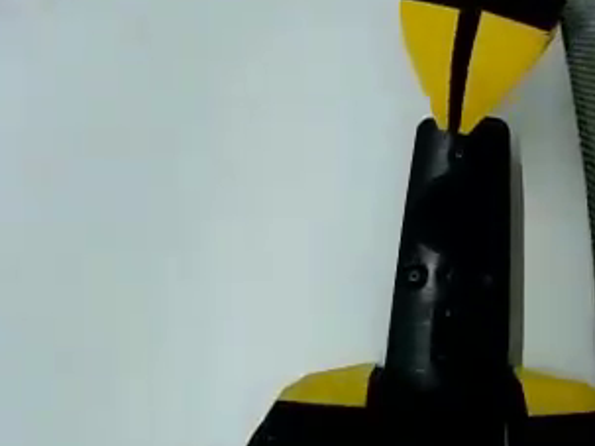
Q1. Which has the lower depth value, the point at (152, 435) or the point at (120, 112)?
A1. The point at (152, 435)

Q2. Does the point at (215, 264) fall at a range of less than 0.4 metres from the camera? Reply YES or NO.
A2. YES

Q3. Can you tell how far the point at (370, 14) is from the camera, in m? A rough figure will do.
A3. Roughly 0.22 metres

